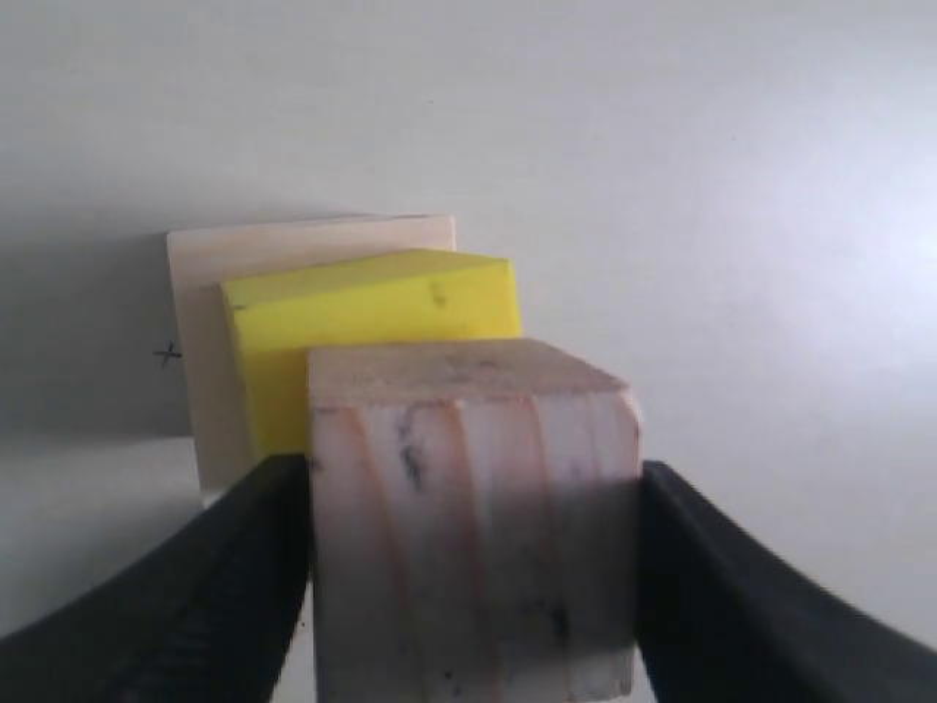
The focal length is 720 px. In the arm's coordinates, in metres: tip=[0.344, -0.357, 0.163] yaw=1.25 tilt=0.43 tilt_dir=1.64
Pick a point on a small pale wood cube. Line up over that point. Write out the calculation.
Small pale wood cube: pixel (476, 465)
Spot straight below the gripper: (476, 511)
Gap right in the picture: about -0.006 m
Gap up in the picture: about 0.014 m
Picture right, in the arm's axes = (cos(yaw), sin(yaw)) = (cos(1.25), sin(1.25)) = (0.315, 0.949)
Picture up, in the arm's axes = (-sin(yaw), cos(yaw)) = (-0.949, 0.315)
Move = gap right * picture right + gap up * picture up = -0.006 * (0.315, 0.949) + 0.014 * (-0.949, 0.315) = (-0.015, -0.001) m
Target = tip + move = (0.344, -0.357) + (-0.015, -0.001) = (0.329, -0.358) m
Distance to move = sqrt((-0.015)^2 + (-0.001)^2) = 0.015 m
Lined up to begin with (within 0.02 m)? 0.015 < 0.02, so yes
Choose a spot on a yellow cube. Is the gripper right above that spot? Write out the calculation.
Yellow cube: pixel (407, 296)
Spot straight below the gripper: (476, 511)
Gap right in the picture: about 0.001 m
Gap up in the picture: about 0.030 m
Picture right, in the arm's axes = (cos(yaw), sin(yaw)) = (cos(1.25), sin(1.25)) = (0.315, 0.949)
Picture up, in the arm's axes = (-sin(yaw), cos(yaw)) = (-0.949, 0.315)
Move = gap right * picture right + gap up * picture up = 0.001 * (0.315, 0.949) + 0.030 * (-0.949, 0.315) = (-0.028, 0.010) m
Target = tip + move = (0.344, -0.357) + (-0.028, 0.010) = (0.316, -0.347) m
Distance to move = sqrt((-0.028)^2 + 0.010^2) = 0.030 m
Lined up (within 0.02 m)? 0.030 >= 0.02, so no
